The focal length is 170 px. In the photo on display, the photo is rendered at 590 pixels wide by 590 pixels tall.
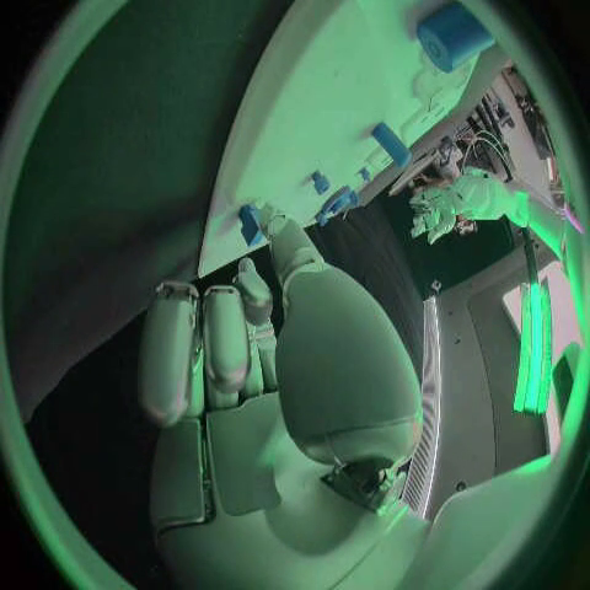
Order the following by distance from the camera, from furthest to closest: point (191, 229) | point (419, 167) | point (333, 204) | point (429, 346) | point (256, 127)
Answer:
point (429, 346) > point (419, 167) > point (333, 204) > point (191, 229) > point (256, 127)

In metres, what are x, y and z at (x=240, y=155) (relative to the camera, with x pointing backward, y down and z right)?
(-0.077, -0.062, -0.028)

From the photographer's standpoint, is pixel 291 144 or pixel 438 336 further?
pixel 438 336

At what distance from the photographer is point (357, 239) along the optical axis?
4.307 ft

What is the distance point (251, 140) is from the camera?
0.069 m

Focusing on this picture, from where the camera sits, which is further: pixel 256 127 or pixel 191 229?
pixel 191 229

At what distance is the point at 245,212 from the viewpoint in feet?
0.415

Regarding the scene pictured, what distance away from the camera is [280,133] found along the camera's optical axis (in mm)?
70

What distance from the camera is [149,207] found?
0.071m

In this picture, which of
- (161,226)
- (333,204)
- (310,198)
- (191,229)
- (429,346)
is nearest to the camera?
(161,226)

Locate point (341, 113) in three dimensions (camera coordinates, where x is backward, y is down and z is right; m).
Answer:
(-0.077, -0.091, 0.032)

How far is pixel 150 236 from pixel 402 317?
5.838 feet

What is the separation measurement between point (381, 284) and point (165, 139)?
1526 mm

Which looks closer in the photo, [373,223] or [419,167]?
[419,167]

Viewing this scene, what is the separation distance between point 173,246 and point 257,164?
8.9 cm

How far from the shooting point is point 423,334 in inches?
66.28

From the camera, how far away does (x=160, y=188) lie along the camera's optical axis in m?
0.068

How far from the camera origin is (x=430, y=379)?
1.318 metres

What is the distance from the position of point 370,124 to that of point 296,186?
81 millimetres

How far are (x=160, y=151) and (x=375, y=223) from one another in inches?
85.25

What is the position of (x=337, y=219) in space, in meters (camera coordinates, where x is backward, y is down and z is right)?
(-1.216, -0.474, 0.368)

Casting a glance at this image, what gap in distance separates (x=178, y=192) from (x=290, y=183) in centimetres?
8.6

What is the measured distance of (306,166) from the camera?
0.116 m
